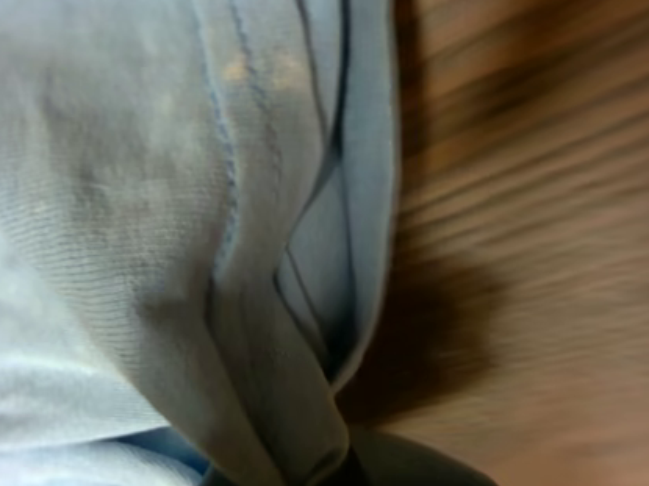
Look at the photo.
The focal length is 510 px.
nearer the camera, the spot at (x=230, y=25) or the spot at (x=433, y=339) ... the spot at (x=230, y=25)
